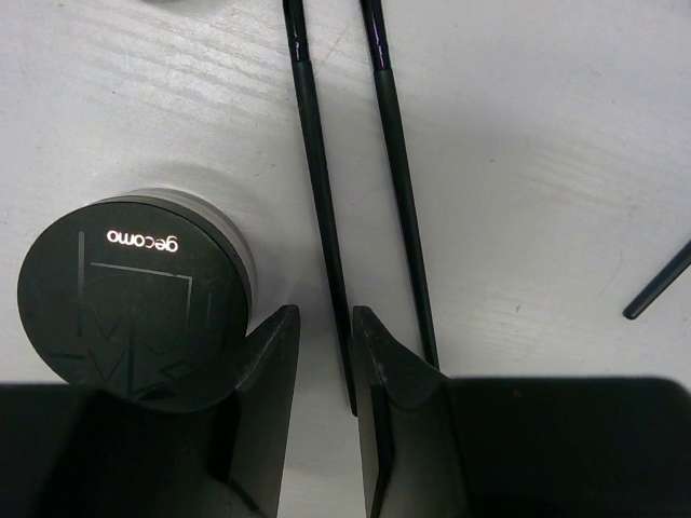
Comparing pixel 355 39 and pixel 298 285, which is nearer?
pixel 355 39

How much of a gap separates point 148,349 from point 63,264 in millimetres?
31

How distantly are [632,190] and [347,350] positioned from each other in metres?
0.12

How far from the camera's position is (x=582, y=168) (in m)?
0.14

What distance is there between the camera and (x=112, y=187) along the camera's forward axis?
0.13 meters

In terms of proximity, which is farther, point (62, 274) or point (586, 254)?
point (586, 254)

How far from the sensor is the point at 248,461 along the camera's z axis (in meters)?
0.07

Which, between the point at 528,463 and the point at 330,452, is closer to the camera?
the point at 528,463

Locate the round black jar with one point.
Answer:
(131, 297)

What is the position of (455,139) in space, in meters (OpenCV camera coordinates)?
(0.037, -0.041, 0.136)

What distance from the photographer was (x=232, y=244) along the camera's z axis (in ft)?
0.41

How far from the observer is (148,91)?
0.12 metres

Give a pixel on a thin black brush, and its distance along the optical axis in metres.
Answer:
(319,183), 0.135 metres

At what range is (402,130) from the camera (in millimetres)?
133

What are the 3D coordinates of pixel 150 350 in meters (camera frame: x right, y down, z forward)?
(-0.054, 0.024, 0.119)

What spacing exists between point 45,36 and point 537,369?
7.80 inches

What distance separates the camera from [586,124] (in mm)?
139

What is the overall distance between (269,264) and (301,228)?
0.055 feet

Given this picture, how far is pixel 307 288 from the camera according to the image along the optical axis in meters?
0.15
